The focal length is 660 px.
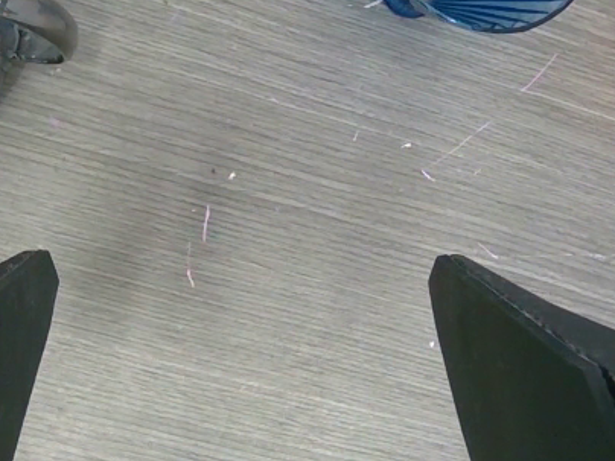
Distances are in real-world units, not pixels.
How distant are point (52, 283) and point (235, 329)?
158 millimetres

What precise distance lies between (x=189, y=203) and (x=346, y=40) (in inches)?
4.34

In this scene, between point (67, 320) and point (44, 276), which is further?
point (67, 320)

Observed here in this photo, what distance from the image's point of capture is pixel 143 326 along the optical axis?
29.5 centimetres

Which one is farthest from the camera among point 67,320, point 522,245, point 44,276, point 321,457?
point 522,245

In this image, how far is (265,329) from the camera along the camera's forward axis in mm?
307

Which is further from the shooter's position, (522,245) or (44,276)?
(522,245)

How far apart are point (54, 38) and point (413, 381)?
22.0 cm

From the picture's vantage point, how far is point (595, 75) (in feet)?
1.145

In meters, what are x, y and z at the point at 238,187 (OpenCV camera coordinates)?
(-0.033, -0.020, 0.306)

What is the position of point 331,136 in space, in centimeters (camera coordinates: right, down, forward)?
(1.1, -4.6, 31.6)

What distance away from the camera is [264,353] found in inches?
12.07

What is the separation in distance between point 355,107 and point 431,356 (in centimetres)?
12.5

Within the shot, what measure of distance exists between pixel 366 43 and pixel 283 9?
0.143ft

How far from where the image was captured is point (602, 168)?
13.72 inches

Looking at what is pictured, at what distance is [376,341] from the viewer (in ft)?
1.046

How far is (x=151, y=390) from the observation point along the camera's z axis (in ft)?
0.967

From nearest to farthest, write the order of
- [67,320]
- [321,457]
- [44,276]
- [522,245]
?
[44,276] < [67,320] < [321,457] < [522,245]

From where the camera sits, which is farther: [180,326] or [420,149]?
[420,149]

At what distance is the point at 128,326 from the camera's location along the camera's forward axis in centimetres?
29.3

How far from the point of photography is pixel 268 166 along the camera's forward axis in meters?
0.309

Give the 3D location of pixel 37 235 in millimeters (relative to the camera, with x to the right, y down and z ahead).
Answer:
(-121, 2, 285)
